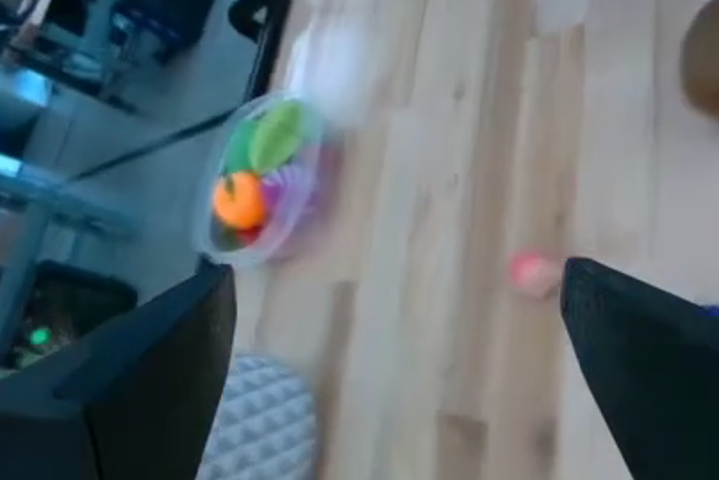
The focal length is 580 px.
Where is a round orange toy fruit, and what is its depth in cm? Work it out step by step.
Location: (239, 204)
Endpoints: (231, 173), (244, 229)
Apparent size = √((244 - 231)² + (229 - 173)²) = 57 px
True size ≈ 5.3 cm
Distance = focal length × true size / apparent size = 580 × 5.3 / 57 = 53.9 cm
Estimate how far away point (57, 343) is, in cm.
281.9
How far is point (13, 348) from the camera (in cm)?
274.6
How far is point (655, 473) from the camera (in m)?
0.079
